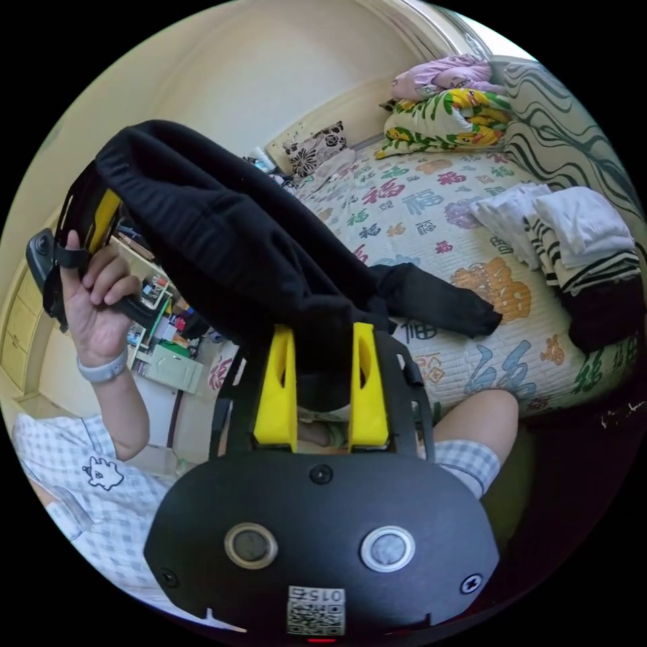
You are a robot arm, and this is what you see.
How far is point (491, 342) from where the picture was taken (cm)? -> I'd say 24.6 cm.
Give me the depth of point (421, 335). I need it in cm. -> Depth: 33.4 cm.
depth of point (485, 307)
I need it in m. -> 0.264 m or so.
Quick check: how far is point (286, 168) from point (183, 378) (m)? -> My estimate is 2.503 m.
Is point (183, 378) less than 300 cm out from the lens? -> Yes
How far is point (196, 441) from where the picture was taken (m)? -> It's roughly 1.490 m from the lens.
